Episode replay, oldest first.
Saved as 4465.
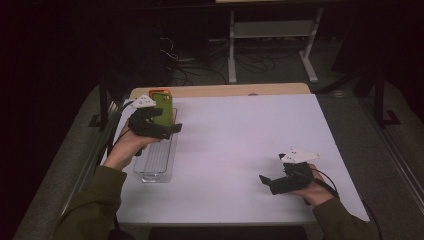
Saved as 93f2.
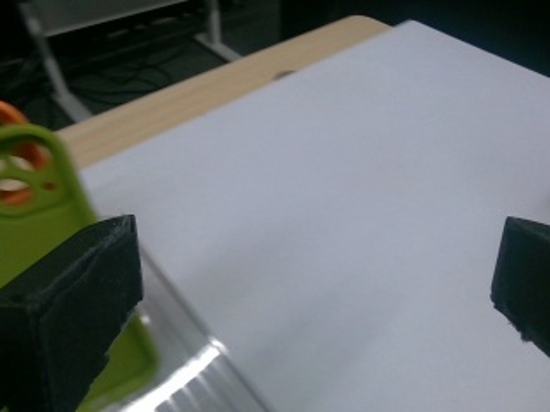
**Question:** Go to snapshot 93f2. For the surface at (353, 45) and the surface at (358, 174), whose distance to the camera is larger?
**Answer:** surface at (353, 45)

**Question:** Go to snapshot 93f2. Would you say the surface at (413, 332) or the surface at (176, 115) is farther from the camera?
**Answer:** surface at (176, 115)

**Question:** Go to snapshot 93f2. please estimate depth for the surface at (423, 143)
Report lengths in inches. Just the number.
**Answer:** 15.0

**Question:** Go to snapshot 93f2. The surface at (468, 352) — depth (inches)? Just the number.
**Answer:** 9.6

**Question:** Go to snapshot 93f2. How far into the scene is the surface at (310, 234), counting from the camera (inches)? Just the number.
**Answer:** 11.8

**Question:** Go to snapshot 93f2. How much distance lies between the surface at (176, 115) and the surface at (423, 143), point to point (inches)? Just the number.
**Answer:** 10.8

